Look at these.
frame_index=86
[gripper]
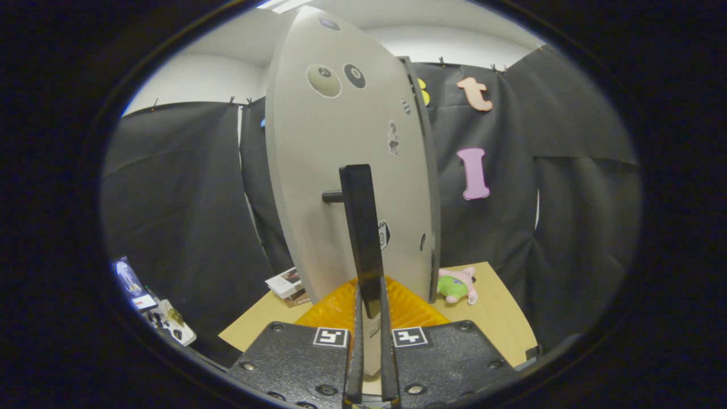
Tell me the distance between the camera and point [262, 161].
about 92.8 cm

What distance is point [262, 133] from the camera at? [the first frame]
about 88.7 cm

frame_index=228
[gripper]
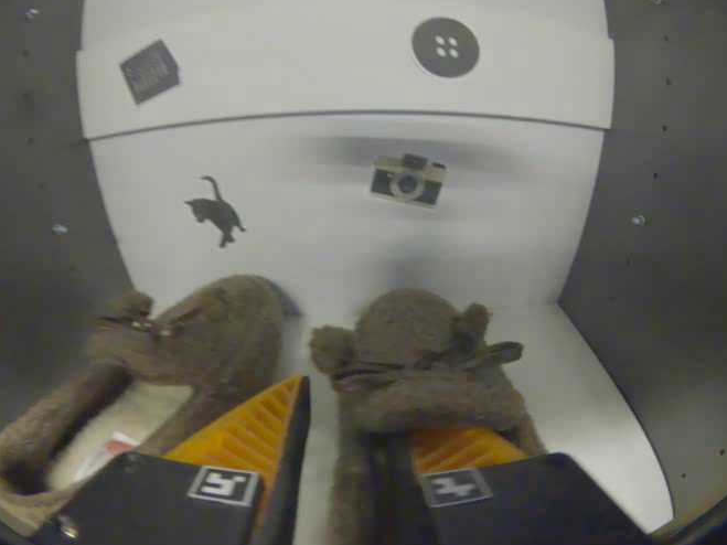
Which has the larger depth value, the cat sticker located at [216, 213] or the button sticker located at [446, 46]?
the cat sticker

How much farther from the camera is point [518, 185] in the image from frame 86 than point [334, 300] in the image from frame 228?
47.3 cm

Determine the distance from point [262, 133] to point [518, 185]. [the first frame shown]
about 147.5 cm

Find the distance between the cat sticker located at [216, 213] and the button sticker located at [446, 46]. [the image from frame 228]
about 17.5 cm

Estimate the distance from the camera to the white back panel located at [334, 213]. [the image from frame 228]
about 21.3 cm

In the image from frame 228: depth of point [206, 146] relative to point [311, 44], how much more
about 3.1 cm

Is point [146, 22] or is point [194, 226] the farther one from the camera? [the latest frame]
point [194, 226]

